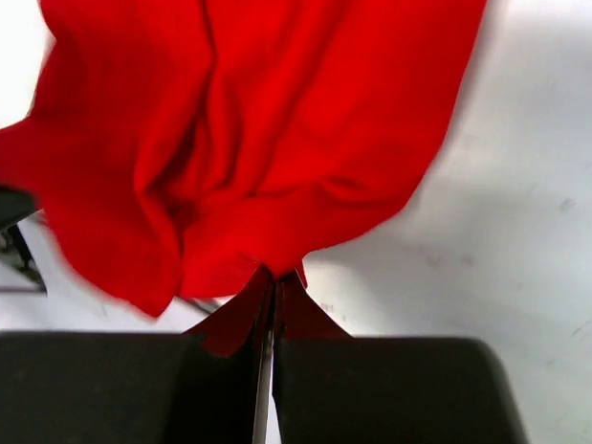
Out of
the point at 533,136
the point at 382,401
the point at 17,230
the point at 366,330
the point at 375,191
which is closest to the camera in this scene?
the point at 382,401

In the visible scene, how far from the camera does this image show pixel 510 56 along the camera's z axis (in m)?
0.117

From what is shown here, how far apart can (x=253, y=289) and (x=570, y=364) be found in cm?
14.4

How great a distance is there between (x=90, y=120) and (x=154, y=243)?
75mm

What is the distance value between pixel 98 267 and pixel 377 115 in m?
0.151

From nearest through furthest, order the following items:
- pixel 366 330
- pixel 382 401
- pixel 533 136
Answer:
pixel 382 401 → pixel 533 136 → pixel 366 330

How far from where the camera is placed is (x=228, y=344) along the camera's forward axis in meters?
0.039

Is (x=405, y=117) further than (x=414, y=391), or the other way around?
(x=405, y=117)

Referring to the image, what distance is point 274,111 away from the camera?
0.153 m

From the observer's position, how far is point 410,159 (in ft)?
0.461

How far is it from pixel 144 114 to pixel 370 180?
116 millimetres

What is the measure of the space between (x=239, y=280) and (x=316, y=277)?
4.7 cm

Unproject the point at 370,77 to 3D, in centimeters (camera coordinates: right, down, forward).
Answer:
(2.6, -5.1, 13.3)

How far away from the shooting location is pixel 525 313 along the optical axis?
0.513ft

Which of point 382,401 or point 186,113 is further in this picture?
point 186,113

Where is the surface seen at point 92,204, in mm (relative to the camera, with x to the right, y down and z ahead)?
(-98, -8, 179)

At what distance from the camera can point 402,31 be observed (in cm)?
12.2

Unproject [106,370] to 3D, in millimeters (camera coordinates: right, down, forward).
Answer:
(-16, 13, 31)

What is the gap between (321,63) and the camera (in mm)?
141

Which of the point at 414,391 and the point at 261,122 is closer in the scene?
the point at 414,391

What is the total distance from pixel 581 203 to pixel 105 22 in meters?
0.209

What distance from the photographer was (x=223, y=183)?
0.181 meters

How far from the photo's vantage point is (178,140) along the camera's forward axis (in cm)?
17.9
